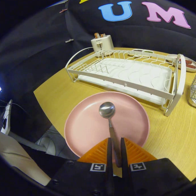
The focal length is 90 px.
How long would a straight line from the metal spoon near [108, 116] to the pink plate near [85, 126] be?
Best guess: 6.6 centimeters.
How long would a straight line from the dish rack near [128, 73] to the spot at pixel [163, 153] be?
Best guess: 34.5 centimeters.
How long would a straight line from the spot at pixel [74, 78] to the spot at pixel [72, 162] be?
Best guess: 43.8 centimeters.
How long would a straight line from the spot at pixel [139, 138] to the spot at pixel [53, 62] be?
Best guess: 108.5 centimeters.
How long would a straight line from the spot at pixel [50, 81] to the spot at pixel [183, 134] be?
Best guess: 71.4 centimeters.
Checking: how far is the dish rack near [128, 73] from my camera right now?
The depth is 35.6 centimeters.
